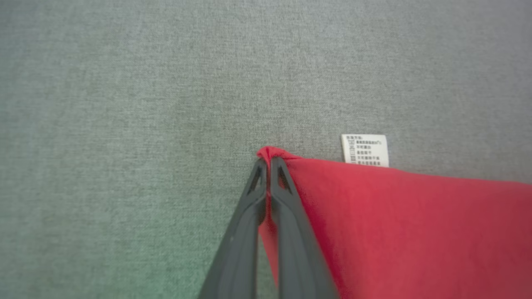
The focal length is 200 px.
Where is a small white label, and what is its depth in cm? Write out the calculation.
Pixel: (364, 146)
Opposite edges: (365, 134), (365, 164)
Size in the image = 164 − 134 = 30 px
Actual size ≈ 1.7 cm
Distance from the camera = focal length × actual size ÷ size in the image = 200 × 1.7 ÷ 30 = 11.3 cm
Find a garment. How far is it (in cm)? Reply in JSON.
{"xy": [424, 236], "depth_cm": 10.2}
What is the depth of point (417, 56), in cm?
13.3
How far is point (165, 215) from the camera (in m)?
0.094
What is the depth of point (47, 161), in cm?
9.3
